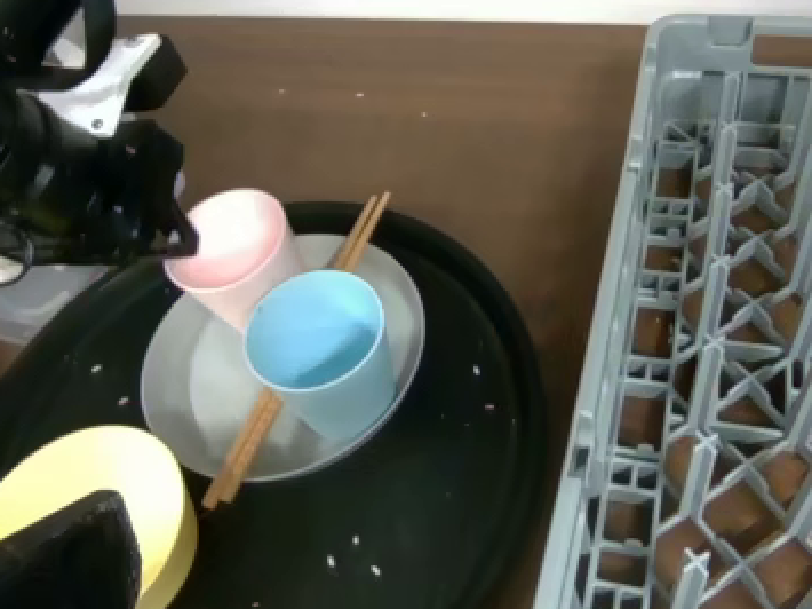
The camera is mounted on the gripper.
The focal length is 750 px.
- Along the approach direction, how far must the gripper still advance to reach the yellow bowl at (99, 465), in centimetres? Reply in plain English.
- Depth-wise, along the approach, the yellow bowl at (99, 465) lies in front of the fingers by 26.5 centimetres.
- Along the approach direction, how far must the gripper still advance to reach the light-blue cup at (316, 346), in centimetres? Reply in plain English.
- Depth-wise, along the approach, the light-blue cup at (316, 346) lies in front of the fingers by 30.5 centimetres.
- Along the approach direction, how far must the gripper still advance to reach the small pink cup at (227, 243), in centimetres? Reply in plain English.
- Depth-wise, along the approach, the small pink cup at (227, 243) lies in front of the fingers by 34.6 centimetres.
- Give me the side offset to the light-blue cup at (316, 346), measured from the fingertips. Answer in centimetres. Reply in plain English.
- The horizontal offset in the image from the tool tip to the light-blue cup at (316, 346) is 10.2 centimetres left.
- how far sideways is the small pink cup at (227, 243) from the tool tip
Answer in centimetres. Reply in plain English.
- The side offset from the fingertips to the small pink cup at (227, 243) works out to 16.1 centimetres left.
